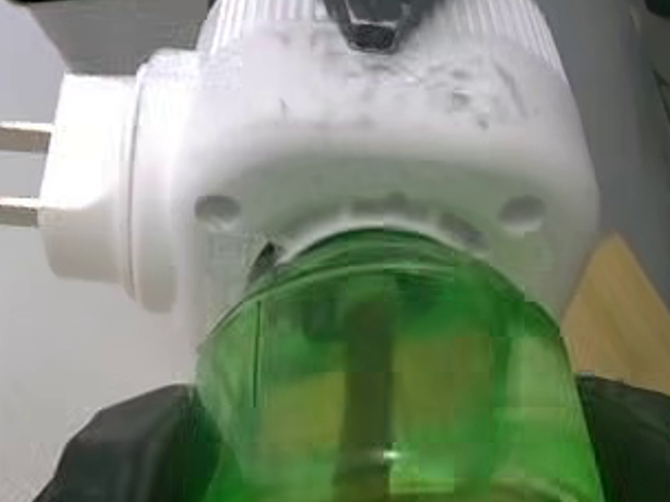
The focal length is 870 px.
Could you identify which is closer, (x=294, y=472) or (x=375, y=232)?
(x=294, y=472)

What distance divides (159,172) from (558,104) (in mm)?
47

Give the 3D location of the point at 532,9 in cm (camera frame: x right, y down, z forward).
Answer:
(2.5, -3.1, 11.7)

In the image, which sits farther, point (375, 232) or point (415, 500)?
point (375, 232)

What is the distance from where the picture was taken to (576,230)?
103 millimetres

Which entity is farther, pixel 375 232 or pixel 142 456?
pixel 375 232

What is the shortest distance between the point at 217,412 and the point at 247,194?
2.6 centimetres

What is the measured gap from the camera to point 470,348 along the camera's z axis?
0.271ft

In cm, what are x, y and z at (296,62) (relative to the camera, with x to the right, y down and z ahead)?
(-0.4, -2.1, 10.1)

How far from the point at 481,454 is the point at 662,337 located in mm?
418

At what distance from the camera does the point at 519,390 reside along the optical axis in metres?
0.081

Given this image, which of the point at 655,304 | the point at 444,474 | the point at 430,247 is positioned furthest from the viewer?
the point at 655,304

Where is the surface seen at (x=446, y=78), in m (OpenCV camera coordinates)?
(0.012, -0.019, 0.100)

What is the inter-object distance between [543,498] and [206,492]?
0.030m

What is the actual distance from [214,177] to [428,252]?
0.99 inches

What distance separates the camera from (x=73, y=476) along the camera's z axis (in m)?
0.073

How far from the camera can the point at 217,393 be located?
85 mm

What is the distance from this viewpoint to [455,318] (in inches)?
3.32

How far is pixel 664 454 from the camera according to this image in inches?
2.91

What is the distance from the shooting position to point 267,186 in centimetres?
9.8

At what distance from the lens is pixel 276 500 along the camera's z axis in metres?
0.075

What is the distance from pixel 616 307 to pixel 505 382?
1.465 ft

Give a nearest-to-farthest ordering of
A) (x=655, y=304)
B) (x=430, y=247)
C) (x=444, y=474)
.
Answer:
(x=444, y=474)
(x=430, y=247)
(x=655, y=304)
